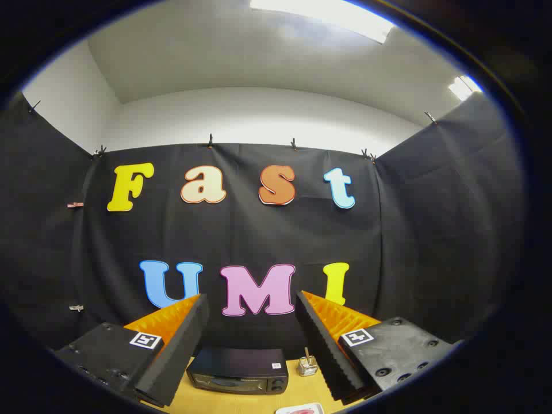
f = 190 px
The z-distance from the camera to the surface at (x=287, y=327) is 0.693 m.
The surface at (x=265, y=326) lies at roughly 0.680 m from the camera.
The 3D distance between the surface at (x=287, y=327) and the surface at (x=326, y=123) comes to 1.712 m.
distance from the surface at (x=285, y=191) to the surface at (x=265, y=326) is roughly 0.763 m
